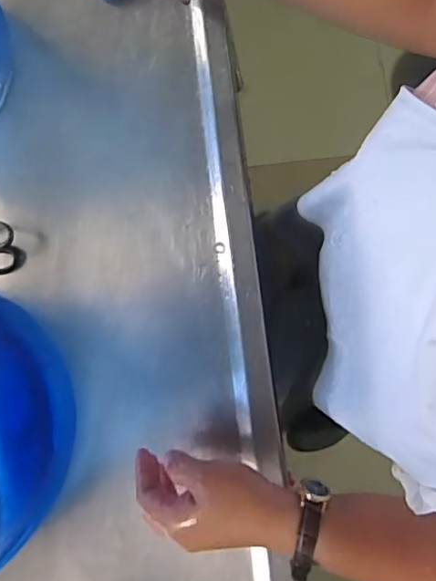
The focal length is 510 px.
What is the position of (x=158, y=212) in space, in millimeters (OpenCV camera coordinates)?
(-61, -92, 558)

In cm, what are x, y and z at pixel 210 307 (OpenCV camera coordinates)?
(-0.3, 0.7, 54.3)

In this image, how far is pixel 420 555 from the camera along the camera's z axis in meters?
0.40

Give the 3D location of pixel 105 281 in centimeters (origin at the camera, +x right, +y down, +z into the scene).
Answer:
(-11.2, -2.1, 56.7)

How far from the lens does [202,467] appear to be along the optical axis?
0.44 m

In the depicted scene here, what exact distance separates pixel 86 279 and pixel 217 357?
0.16m

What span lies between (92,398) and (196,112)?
1.003 ft

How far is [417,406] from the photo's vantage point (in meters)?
0.28

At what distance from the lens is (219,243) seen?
537 mm

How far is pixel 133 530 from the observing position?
1.835 ft

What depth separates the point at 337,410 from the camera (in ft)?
1.42

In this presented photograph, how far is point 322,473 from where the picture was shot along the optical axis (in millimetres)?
1294

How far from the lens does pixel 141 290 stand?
1.838 ft

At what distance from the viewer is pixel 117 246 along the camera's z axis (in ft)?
1.85
